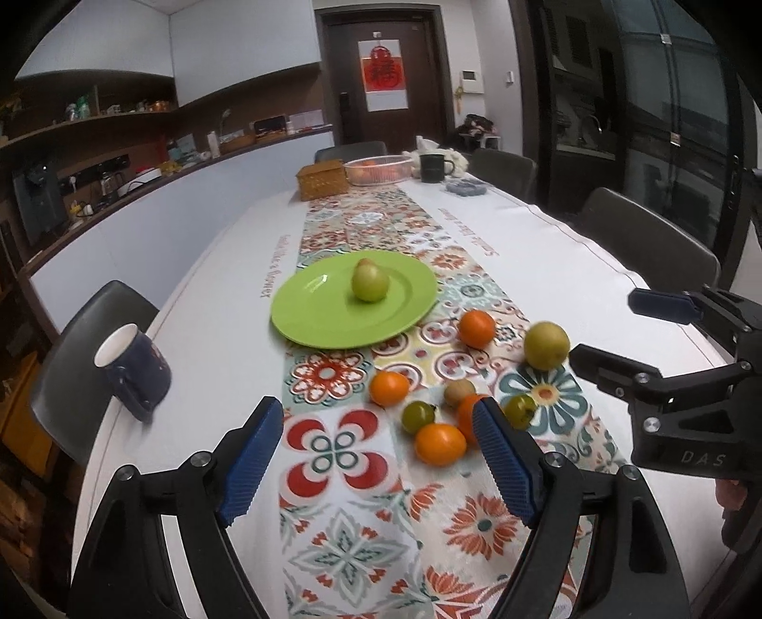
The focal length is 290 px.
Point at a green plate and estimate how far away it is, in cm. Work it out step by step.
Location: (315, 310)
Edge pixels: (271, 316), (436, 283)
Apparent size = sqrt((436 - 271)^2 + (316 - 283)^2) = 168 px
Physical size ≈ 21.2 cm
Distance from the camera = focal length * physical size / apparent size = 290 * 21.2 / 168 = 36.6 cm
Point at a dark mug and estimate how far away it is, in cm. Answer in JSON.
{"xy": [136, 368], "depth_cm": 24.5}
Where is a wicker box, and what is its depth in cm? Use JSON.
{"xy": [324, 179], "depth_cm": 84.7}
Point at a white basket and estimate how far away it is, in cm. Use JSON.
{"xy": [390, 168], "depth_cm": 89.0}
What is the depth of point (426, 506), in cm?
18.1
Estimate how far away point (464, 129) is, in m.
1.815
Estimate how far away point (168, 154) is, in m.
1.548
